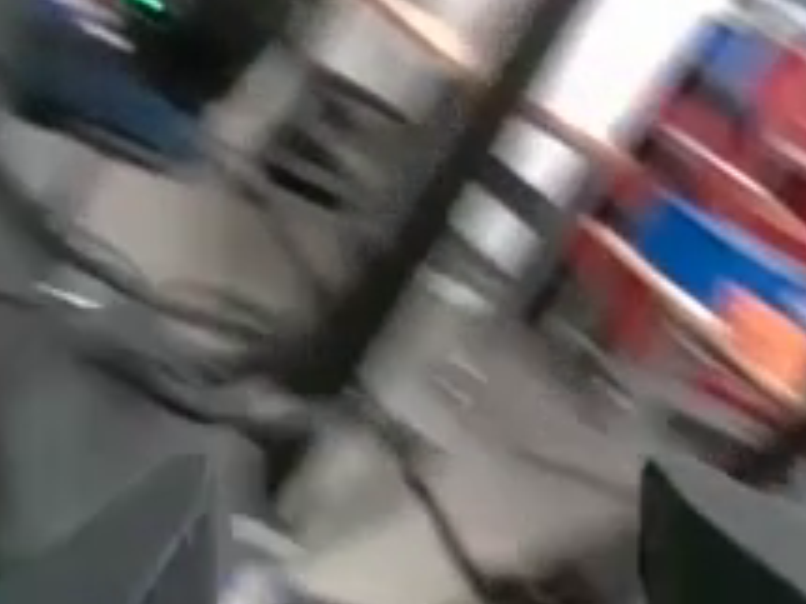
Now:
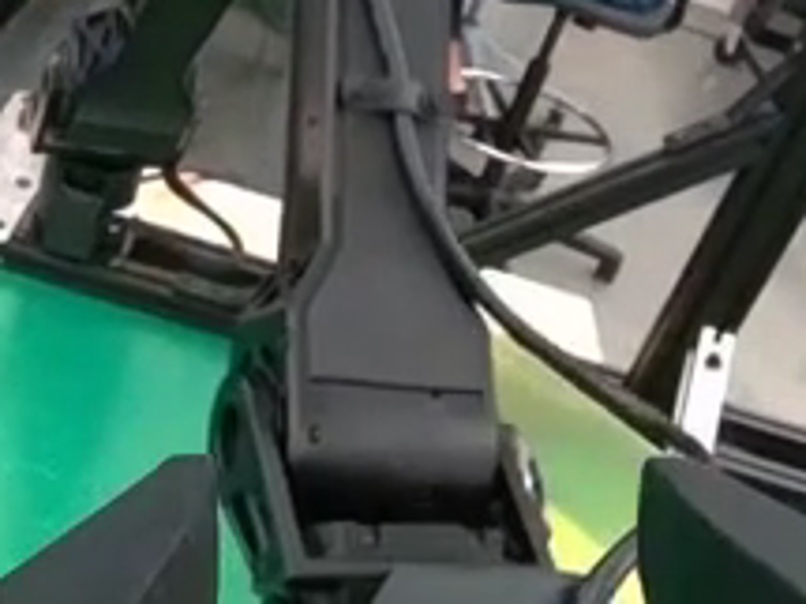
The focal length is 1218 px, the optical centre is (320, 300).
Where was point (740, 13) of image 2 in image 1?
[263, 156]
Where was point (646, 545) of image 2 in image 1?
on the gripper
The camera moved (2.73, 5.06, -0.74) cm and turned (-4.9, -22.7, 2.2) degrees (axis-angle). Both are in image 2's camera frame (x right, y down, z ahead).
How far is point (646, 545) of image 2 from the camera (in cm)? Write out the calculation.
In image 1: it moves with the camera, so can't triangulate
Depth by eye ≈ 10.4 cm
